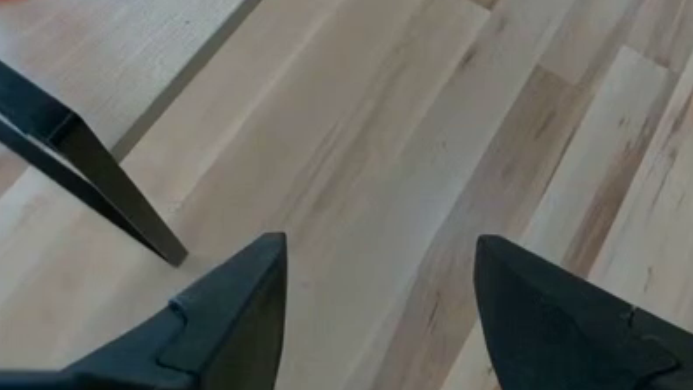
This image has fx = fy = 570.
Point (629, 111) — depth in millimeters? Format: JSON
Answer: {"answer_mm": 372}
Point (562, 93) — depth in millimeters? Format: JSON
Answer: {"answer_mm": 372}
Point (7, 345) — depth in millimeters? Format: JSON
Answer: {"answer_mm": 301}
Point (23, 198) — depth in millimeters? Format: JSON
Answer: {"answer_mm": 326}
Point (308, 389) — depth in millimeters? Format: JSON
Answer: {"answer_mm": 304}
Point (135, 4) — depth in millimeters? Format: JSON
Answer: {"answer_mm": 201}
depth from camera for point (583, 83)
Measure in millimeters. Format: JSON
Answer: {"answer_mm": 375}
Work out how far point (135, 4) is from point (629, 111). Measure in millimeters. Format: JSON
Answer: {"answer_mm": 314}
